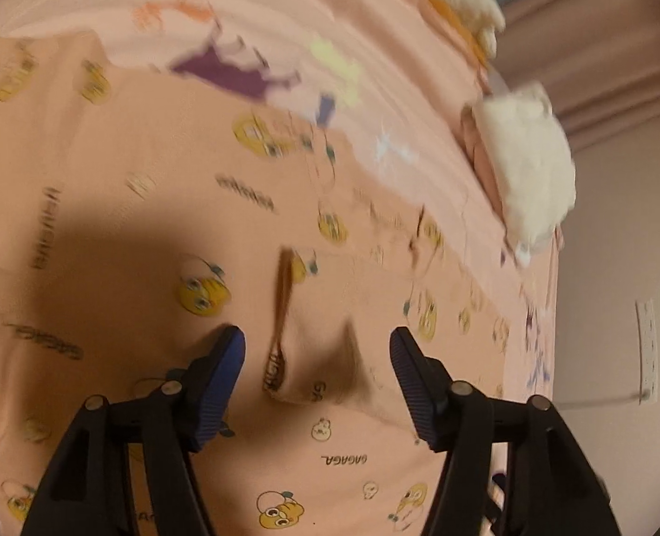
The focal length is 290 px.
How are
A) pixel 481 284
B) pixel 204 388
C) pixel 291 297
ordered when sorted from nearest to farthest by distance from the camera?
pixel 204 388
pixel 291 297
pixel 481 284

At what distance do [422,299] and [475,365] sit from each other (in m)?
0.117

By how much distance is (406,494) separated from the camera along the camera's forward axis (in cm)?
15.5

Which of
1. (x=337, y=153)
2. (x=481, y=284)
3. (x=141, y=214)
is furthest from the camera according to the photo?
(x=481, y=284)

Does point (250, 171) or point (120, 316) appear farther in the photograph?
point (250, 171)

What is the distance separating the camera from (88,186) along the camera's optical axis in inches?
3.40

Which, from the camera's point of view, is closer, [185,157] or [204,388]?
[204,388]

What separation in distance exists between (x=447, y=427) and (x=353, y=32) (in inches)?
15.68

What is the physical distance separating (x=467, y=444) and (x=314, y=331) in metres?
0.100

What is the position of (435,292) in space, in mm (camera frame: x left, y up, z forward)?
(-89, -21, 229)

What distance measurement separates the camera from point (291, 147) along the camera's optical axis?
0.540ft

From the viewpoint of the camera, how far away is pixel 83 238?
83 millimetres

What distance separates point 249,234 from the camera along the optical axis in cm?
13.5

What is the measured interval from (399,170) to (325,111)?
0.086m

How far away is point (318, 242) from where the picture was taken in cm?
16.1

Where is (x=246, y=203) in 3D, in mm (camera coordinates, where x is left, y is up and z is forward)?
(42, 33, 138)

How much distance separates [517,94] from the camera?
340 millimetres

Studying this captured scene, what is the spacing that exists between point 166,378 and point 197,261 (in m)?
0.052

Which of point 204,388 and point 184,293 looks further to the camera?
point 184,293

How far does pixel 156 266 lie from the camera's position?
0.103 m

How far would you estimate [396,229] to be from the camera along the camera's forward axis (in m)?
0.215

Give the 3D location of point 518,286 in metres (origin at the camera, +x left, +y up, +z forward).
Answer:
(-0.332, -0.034, 0.422)

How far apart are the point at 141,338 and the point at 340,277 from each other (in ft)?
0.362
